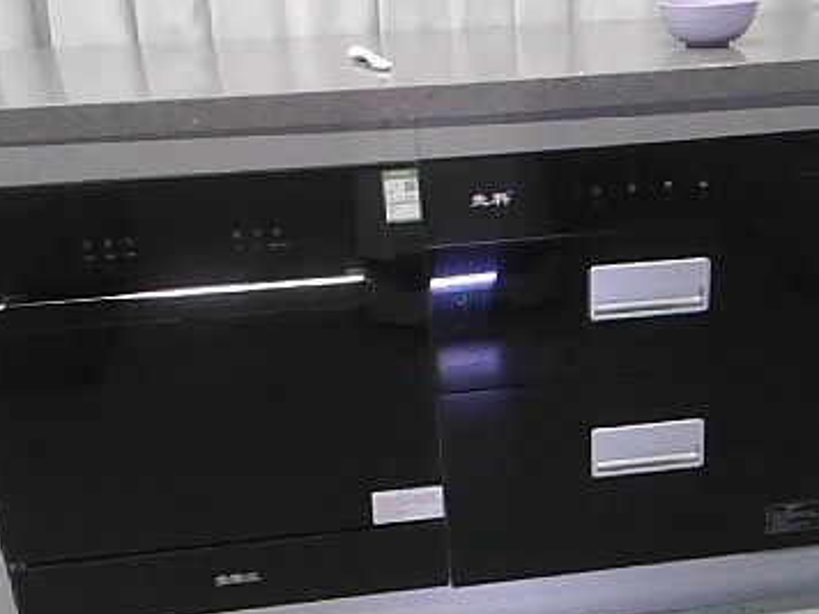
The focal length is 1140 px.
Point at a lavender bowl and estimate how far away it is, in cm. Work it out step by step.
Position in the image: (714, 17)
Edges: (666, 23), (753, 17)
Size in pixels = √((753 - 666)² + (23 - 17)²) = 87 px
True size ≈ 11.3 cm
Depth = focal length × true size / size in pixels = 1140 × 11.3 / 87 = 148.1 cm
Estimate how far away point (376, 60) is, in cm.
148.6
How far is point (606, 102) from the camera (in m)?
1.372
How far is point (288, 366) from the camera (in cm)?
146.5
